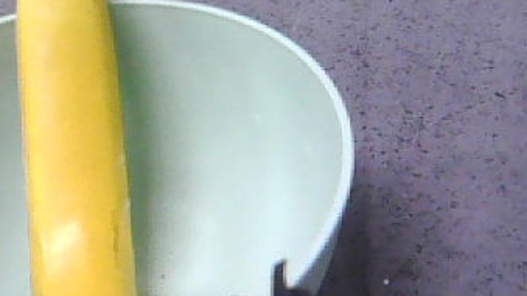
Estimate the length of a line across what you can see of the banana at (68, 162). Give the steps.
Physical span ~ 3.8 cm
Opposite edges: (25, 166), (124, 158)
Span in pixels = sqrt((124 - 25)**2 + (166 - 158)**2) = 99 px
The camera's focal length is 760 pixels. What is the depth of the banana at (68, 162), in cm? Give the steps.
Distance = focal length * physical span / span in pixels = 760 * 3.8 / 99 = 29.2 cm
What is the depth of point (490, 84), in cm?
42.2
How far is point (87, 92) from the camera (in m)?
0.301
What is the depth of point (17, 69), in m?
0.336
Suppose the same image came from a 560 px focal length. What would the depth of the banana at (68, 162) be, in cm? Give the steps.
Distance = focal length * physical span / span in pixels = 560 * 3.8 / 99 = 21.5 cm
